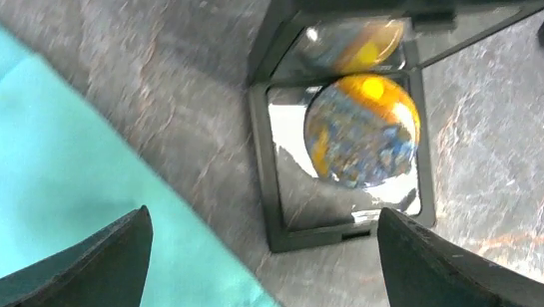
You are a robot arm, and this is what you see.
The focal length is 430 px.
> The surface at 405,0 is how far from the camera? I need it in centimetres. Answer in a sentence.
Along the camera's viewing axis, the surface at 405,0 is 9.6cm out.
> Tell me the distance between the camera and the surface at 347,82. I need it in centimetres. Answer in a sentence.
In camera coordinates, the surface at 347,82 has a depth of 16.2cm.
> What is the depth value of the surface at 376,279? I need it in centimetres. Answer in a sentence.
The surface at 376,279 is at a depth of 18.1cm.
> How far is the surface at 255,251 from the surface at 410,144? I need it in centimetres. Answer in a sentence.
The 3D distance between the surface at 255,251 and the surface at 410,144 comes to 7.4cm.
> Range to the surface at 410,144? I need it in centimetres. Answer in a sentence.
The distance from the camera to the surface at 410,144 is 16.2cm.
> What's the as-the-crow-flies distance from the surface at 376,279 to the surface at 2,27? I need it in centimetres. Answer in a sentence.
The 3D distance between the surface at 376,279 and the surface at 2,27 comes to 17.5cm.
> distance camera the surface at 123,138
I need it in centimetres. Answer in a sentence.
The depth of the surface at 123,138 is 16.3cm.
